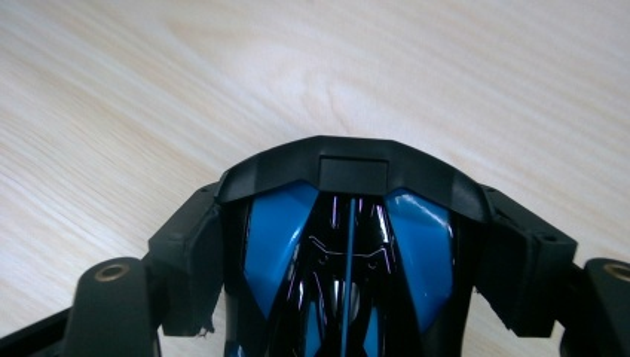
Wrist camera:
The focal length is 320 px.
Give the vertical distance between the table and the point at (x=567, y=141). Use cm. 0.0
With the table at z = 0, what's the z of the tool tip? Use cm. 3.9
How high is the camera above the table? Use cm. 14.7
